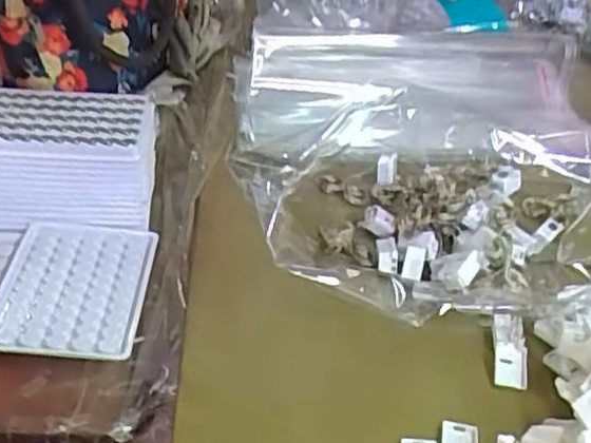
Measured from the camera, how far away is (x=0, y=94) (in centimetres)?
58.0

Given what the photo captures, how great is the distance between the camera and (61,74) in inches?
25.57

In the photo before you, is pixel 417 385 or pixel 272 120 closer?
pixel 417 385

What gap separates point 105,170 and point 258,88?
22.2 cm

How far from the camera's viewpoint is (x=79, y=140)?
539 mm

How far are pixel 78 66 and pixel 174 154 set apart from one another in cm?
11.5

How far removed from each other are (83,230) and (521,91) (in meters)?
0.46

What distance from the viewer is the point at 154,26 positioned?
0.73 metres

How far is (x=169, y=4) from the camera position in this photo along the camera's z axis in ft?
2.54

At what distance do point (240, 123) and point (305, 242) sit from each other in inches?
6.34

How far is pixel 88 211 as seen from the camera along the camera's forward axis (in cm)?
54.6

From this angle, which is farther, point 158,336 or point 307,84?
point 307,84

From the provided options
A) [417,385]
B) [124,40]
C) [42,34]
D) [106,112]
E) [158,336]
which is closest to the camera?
[417,385]

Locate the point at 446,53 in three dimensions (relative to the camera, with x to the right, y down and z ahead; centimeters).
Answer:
(15.7, -17.5, 75.0)

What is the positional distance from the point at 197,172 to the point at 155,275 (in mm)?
116

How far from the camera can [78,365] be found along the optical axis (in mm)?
468

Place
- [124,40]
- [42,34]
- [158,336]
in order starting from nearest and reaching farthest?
1. [158,336]
2. [42,34]
3. [124,40]

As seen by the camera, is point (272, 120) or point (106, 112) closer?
point (106, 112)

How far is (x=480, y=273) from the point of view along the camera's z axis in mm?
477

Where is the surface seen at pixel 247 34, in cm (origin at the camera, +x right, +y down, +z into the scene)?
(-5.1, -19.8, 77.1)

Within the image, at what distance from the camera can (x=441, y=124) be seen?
613 millimetres

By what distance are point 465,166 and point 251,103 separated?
216 millimetres

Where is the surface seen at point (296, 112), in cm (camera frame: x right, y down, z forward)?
(0.1, -10.0, 66.3)
